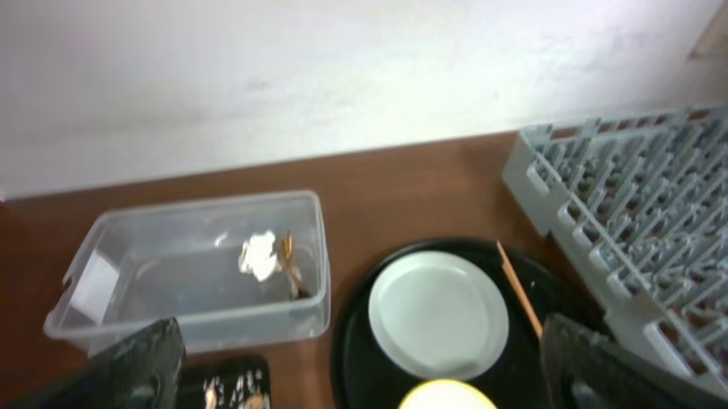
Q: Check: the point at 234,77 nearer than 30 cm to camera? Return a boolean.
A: false
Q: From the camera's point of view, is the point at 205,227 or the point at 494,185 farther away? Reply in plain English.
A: Comparing how far the point at 494,185 and the point at 205,227 are from the camera, the farther is the point at 494,185.
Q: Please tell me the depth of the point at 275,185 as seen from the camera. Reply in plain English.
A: The z-distance from the camera to the point at 275,185 is 69.7 cm.
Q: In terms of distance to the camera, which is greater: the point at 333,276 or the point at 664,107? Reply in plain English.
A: Of the pair the point at 333,276 and the point at 664,107, the one farther out is the point at 664,107.
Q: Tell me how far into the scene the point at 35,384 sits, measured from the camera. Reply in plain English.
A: The point at 35,384 lies at roughly 45.8 cm from the camera.
